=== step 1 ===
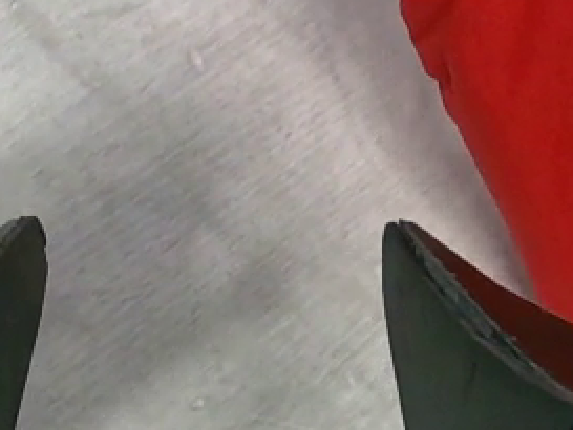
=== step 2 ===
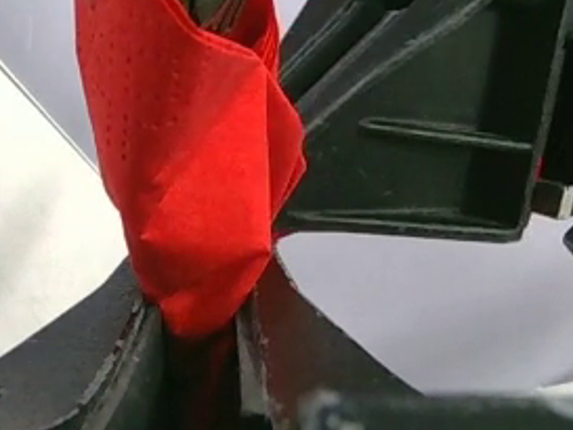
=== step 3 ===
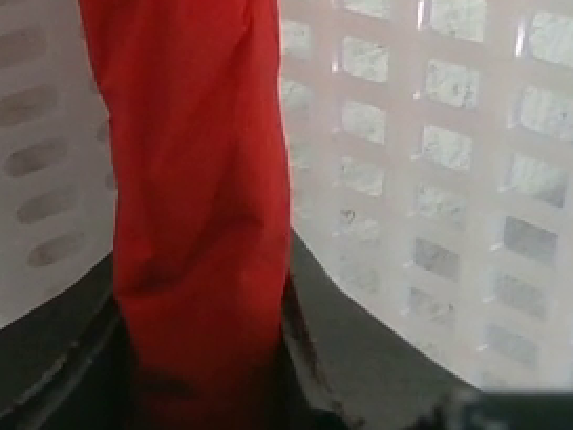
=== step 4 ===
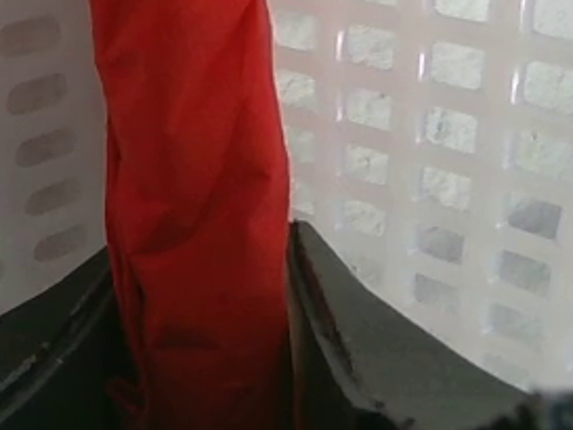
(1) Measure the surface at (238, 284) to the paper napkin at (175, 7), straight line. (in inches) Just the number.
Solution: 1.4
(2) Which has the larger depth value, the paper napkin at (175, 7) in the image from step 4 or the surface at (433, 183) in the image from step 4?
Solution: surface at (433, 183) in the image from step 4
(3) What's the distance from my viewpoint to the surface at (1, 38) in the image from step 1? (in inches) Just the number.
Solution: 7.4
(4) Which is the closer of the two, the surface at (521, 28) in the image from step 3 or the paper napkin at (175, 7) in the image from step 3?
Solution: paper napkin at (175, 7) in the image from step 3
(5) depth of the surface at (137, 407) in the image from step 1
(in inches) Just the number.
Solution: 8.0
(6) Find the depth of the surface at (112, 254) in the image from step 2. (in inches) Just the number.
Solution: 24.8
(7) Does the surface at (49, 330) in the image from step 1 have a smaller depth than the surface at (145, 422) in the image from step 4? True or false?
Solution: False.
